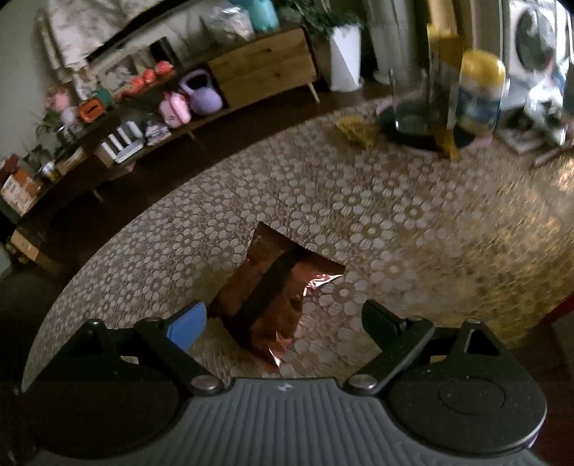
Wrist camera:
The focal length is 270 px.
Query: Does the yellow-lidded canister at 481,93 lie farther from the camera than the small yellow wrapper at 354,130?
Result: Nope.
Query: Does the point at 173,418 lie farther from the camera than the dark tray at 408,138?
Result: Nope.
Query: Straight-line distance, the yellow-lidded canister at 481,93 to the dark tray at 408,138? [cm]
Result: The distance is about 11.8cm.
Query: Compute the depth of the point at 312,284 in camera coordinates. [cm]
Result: The depth is 19.8cm.
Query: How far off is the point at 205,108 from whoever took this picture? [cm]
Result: The point at 205,108 sits about 125.0cm away.
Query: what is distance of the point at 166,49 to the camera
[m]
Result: Roughly 1.121m from the viewpoint.
